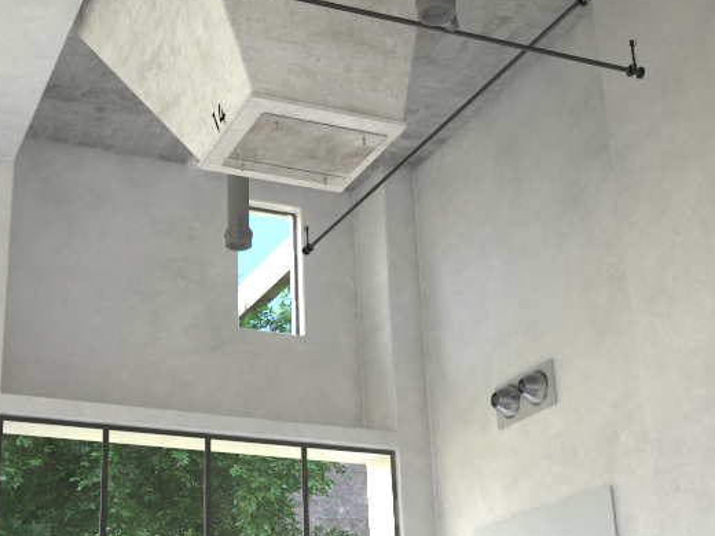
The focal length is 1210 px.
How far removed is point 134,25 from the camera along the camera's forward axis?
9.92 metres

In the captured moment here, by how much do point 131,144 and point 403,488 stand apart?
519 centimetres

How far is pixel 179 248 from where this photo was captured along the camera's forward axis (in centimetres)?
1447

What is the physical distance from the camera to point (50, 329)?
13.3 m

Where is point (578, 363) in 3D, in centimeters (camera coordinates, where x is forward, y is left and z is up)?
(1181, -210, -92)

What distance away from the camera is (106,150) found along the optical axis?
1452 cm

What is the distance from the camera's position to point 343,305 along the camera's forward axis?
15202 millimetres

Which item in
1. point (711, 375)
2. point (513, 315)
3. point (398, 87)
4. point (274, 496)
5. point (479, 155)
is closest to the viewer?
point (398, 87)

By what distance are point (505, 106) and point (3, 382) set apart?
6.32 metres

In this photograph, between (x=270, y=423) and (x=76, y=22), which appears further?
(x=270, y=423)

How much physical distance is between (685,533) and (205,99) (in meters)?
4.95

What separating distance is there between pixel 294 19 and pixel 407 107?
5391 millimetres

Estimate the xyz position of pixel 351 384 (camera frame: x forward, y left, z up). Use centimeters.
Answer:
(1483, 8, -143)

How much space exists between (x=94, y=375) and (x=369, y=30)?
6.08 metres

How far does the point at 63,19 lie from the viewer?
35.4 ft

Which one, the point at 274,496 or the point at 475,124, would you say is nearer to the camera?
the point at 475,124

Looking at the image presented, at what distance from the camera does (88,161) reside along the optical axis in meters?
14.4

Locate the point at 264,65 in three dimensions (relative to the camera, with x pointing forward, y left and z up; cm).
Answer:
(848, 65, 141)

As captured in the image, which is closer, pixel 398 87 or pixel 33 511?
pixel 398 87

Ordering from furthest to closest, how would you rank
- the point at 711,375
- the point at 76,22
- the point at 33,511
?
the point at 33,511 → the point at 76,22 → the point at 711,375

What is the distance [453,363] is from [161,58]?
5792 mm

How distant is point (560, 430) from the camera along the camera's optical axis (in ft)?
39.1

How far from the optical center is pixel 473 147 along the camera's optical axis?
46.6ft
